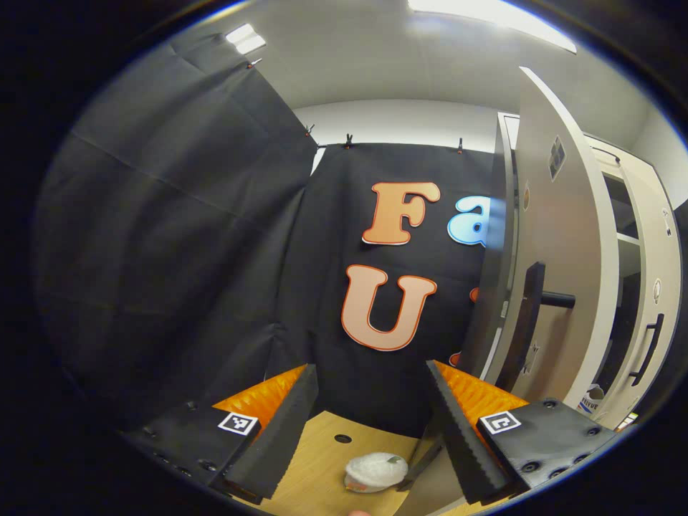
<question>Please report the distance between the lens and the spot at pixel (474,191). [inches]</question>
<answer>32.5</answer>
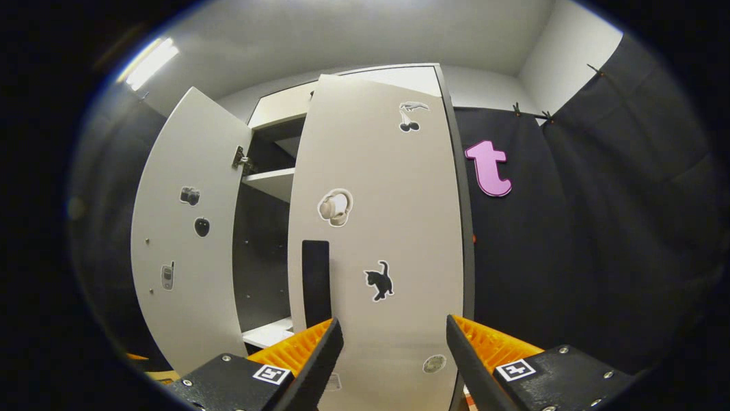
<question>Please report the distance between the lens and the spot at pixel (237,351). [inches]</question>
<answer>14.3</answer>
